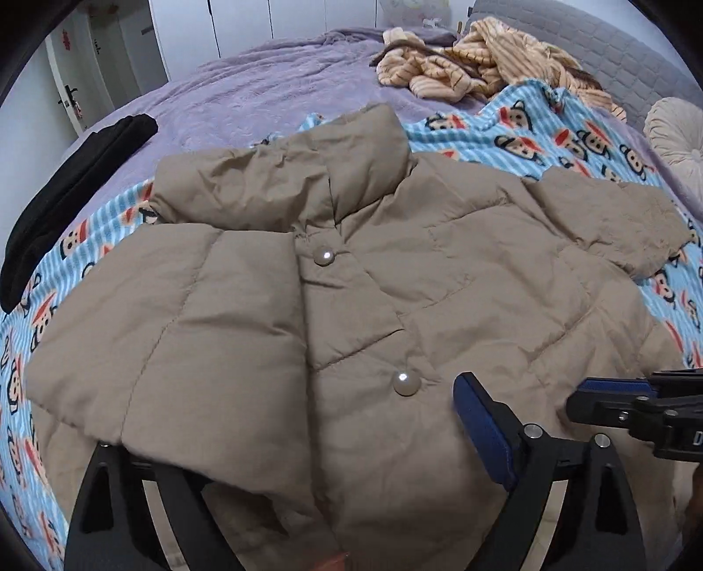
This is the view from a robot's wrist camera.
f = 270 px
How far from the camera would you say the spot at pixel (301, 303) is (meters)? approx. 0.151 meters
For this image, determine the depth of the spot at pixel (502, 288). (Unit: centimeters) approx. 17.1 centimeters
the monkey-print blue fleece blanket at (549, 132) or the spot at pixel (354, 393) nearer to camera the spot at pixel (354, 393)
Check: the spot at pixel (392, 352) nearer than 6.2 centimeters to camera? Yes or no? no
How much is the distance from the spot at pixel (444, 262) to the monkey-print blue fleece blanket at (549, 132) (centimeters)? approx. 40.4 centimeters
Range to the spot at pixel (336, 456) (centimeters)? approx. 11.6 centimeters
